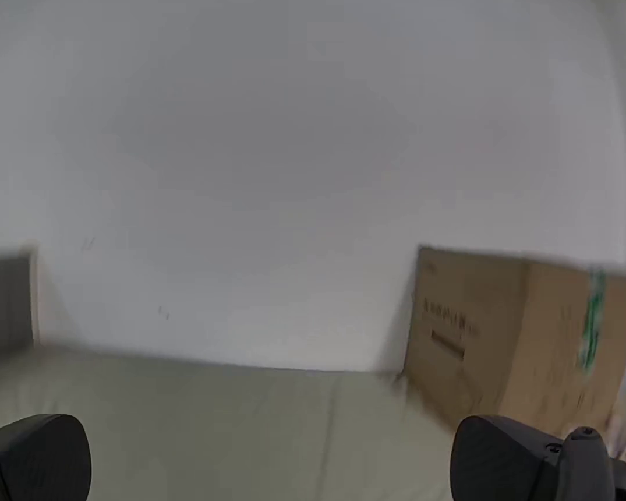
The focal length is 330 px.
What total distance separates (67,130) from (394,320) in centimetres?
149.5

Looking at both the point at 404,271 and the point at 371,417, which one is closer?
the point at 371,417

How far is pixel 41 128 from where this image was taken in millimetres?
1000

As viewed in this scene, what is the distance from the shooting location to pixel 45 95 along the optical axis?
39.19 inches

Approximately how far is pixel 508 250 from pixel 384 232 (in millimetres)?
582

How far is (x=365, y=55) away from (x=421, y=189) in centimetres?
56.8

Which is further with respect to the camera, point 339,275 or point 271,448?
point 339,275

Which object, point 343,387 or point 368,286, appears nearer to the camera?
point 343,387

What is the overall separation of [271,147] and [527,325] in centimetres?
95.6

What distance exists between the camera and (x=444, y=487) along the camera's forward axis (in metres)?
0.53

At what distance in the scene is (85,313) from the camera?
105.4cm

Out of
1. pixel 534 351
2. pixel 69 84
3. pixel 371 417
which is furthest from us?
pixel 69 84

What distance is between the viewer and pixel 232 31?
1.10m

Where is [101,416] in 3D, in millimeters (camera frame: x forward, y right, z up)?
(622, -503, -405)

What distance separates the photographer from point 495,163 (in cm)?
124.6

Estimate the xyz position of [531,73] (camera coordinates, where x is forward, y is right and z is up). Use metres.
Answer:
(1.259, 1.091, 0.856)

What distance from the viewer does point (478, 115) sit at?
122.9 centimetres

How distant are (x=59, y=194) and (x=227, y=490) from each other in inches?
47.34

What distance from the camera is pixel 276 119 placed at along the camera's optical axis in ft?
3.72

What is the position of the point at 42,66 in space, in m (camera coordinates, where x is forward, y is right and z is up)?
(0.984, -1.160, 0.854)

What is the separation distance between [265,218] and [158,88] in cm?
65.6

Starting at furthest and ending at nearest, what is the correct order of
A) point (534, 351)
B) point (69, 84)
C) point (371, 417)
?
point (69, 84) > point (371, 417) > point (534, 351)

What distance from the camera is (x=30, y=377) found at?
68.8cm
